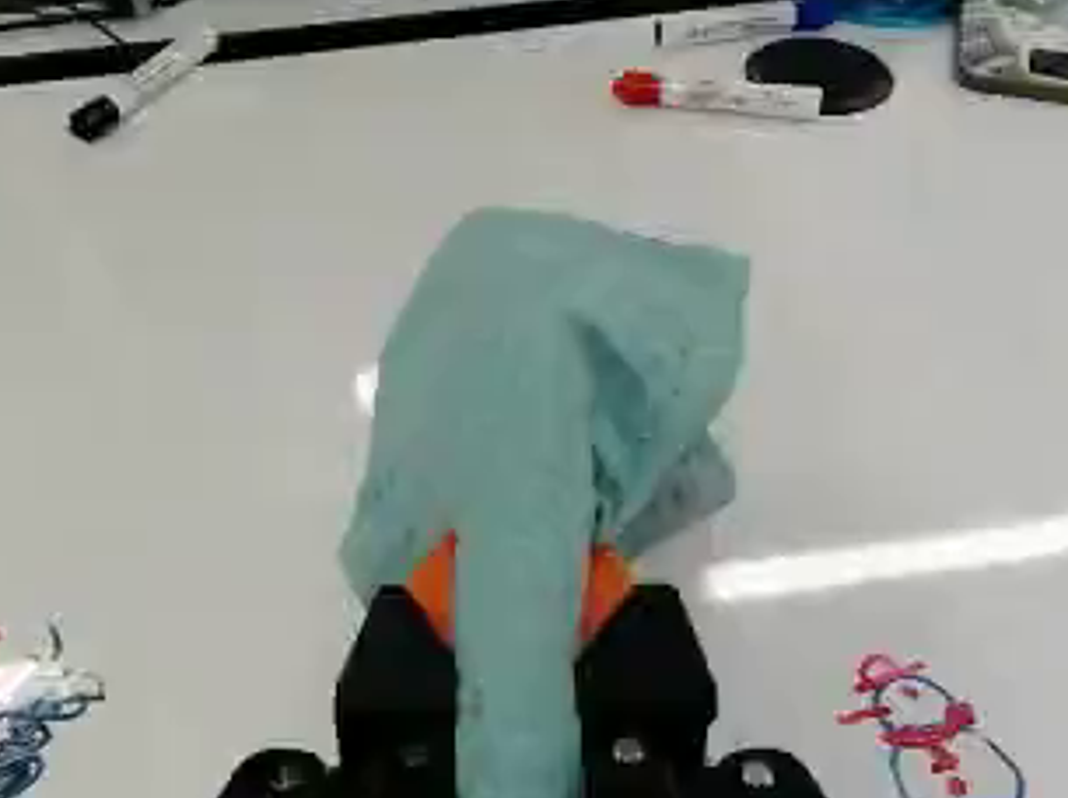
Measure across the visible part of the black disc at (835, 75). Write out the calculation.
Real size ~ 8.8 cm
Opposite edges: (747, 75), (891, 75)
Size in the image = 891 - 747 = 144 px
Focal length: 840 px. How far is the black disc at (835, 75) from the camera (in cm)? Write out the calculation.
Depth = focal length * real size / size in the image = 840 * 8.8 / 144 = 51.3 cm
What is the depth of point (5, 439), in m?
0.359
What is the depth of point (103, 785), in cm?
27.1
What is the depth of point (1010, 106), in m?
0.496
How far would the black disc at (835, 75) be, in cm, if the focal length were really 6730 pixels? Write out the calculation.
Depth = focal length * real size / size in the image = 6730 * 8.8 / 144 = 411.3 cm
